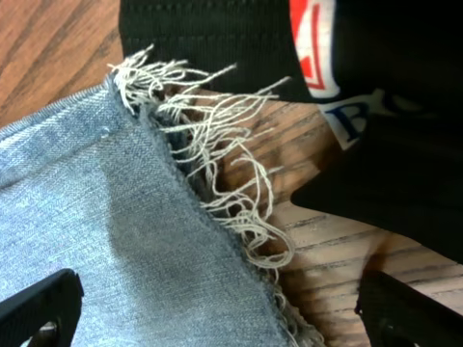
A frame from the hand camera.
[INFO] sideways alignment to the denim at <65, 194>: left: 5.6 centimeters
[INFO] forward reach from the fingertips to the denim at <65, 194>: 2.7 centimeters
